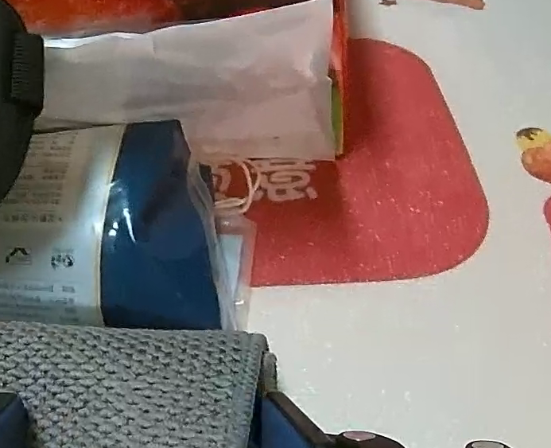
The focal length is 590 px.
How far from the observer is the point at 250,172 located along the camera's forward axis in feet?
0.844

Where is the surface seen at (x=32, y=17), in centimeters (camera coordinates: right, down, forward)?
(-9.4, -8.6, 21.6)

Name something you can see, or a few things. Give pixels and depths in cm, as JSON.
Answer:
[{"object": "grey knitted cloth", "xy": [106, 430], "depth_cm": 13.0}, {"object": "white paper pouch", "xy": [209, 72], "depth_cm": 19.1}, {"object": "blue-and-white packet", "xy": [90, 231], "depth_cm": 18.7}]

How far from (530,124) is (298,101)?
131 mm

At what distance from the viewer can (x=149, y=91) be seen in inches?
7.80

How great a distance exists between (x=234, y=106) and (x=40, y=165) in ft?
0.239

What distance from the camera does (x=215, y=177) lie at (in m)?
0.256

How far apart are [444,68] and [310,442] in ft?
0.857

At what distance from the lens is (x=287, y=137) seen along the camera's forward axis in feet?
0.796

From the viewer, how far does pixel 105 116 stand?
20.9 cm

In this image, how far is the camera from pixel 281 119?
229mm

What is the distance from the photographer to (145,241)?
18.9cm

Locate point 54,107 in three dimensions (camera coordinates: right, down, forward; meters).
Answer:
(-0.077, -0.043, 0.199)

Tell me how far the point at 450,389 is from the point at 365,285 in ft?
0.165

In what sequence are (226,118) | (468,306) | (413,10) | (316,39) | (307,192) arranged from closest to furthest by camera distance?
(316,39), (468,306), (226,118), (307,192), (413,10)

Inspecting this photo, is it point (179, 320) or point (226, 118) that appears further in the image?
point (226, 118)

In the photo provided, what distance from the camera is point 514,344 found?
188mm

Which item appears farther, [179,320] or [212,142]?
[212,142]
